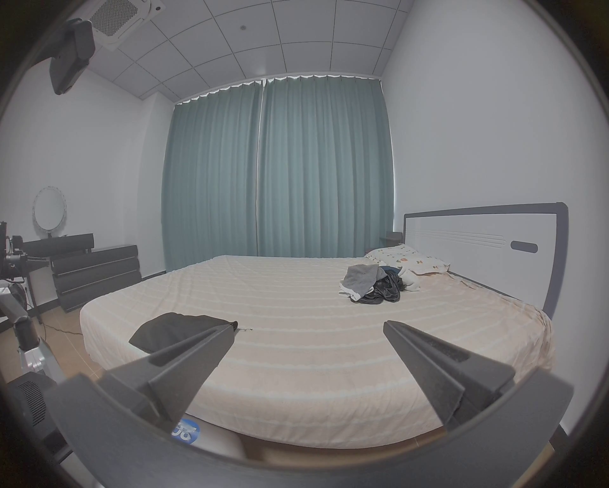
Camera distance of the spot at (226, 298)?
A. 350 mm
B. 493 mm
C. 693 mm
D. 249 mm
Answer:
C
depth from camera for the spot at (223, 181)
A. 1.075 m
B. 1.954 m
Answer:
B
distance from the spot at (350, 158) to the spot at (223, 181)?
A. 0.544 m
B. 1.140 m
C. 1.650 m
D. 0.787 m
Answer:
C
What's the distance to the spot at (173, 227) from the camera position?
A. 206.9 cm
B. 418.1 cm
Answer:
A
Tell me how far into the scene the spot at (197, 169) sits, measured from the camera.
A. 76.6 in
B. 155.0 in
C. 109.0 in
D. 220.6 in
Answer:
A
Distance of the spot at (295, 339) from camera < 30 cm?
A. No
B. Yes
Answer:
A
